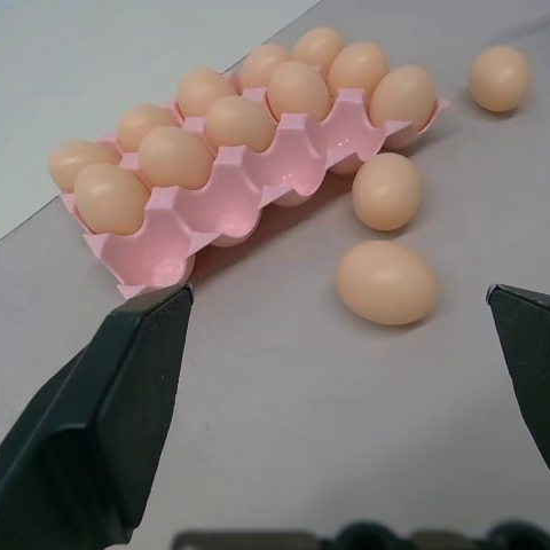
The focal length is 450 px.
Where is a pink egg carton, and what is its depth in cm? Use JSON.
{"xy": [218, 214], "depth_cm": 25.8}
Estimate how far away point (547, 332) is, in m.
0.083
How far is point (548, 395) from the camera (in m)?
0.082
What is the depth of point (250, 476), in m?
0.180
